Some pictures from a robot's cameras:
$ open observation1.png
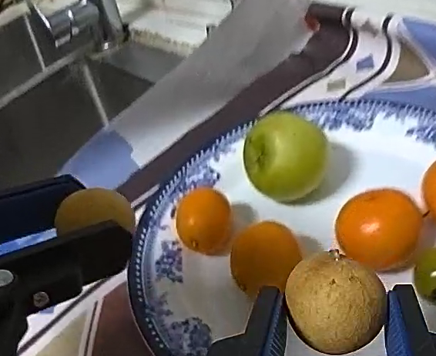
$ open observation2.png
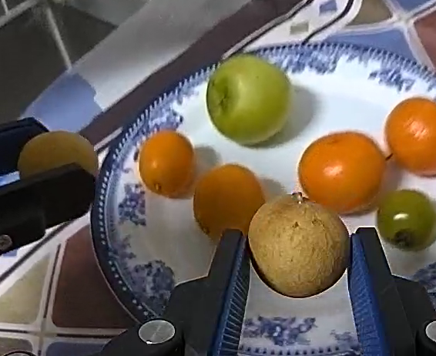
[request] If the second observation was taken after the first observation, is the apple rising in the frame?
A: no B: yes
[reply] B: yes
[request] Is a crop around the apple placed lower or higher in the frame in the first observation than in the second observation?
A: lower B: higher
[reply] A: lower
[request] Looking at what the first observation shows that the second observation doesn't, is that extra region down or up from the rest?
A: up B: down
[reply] A: up
